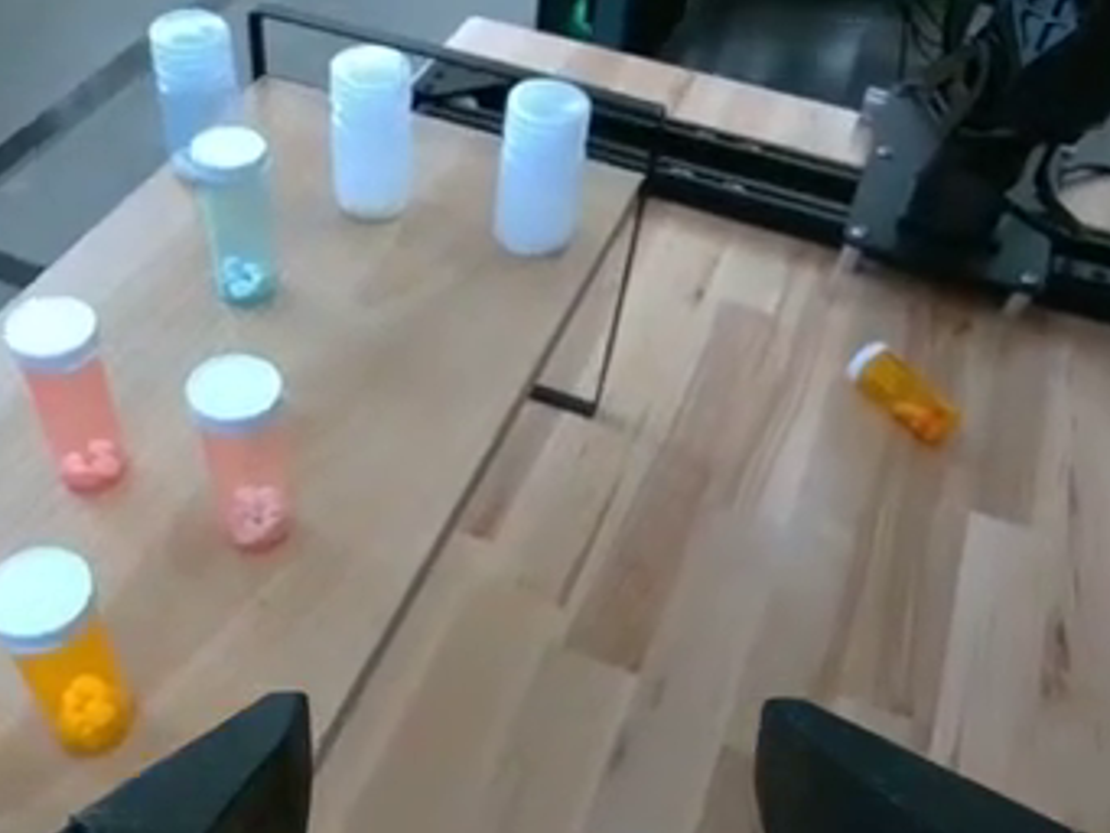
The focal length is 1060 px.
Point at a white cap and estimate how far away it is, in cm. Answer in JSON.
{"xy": [37, 590], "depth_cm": 25.0}
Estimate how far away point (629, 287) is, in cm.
66.6
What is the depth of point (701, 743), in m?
0.468
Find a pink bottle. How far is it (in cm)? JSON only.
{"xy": [50, 327], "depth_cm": 30.7}
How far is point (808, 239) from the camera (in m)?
0.703
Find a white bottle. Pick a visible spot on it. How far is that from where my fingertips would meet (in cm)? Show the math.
Where the fingertips would meet: pixel (556, 749), depth ≈ 11.0 cm
White bottle: pixel (369, 69), depth ≈ 41.0 cm
Ahead = object depth - fingertip depth = 41.0 - 11.0 = 30.0 cm
Right of the fingertips ≈ -4.5 cm
Down from the fingertips ≈ -21.3 cm
Total distance = √(ahead² + right² + down²) = √(30.0² + (-4.5)² + (-21.3)²) = 37.1 cm
